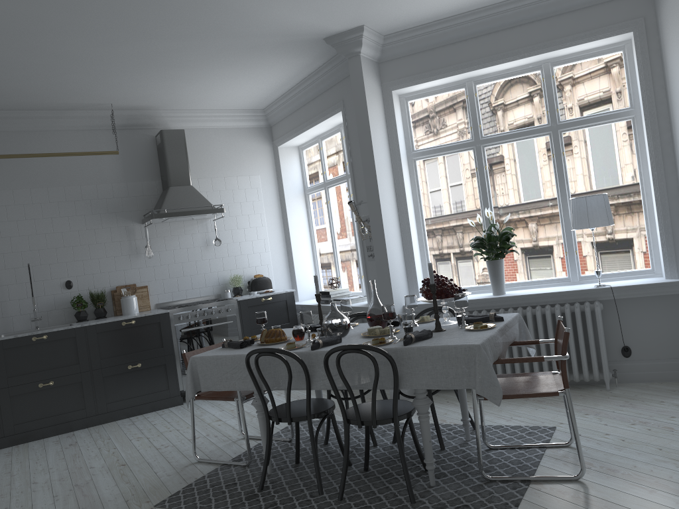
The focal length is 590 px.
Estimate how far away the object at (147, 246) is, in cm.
680.3
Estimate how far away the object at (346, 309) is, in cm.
433.8
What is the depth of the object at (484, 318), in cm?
382.0
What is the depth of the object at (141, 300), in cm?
674.5
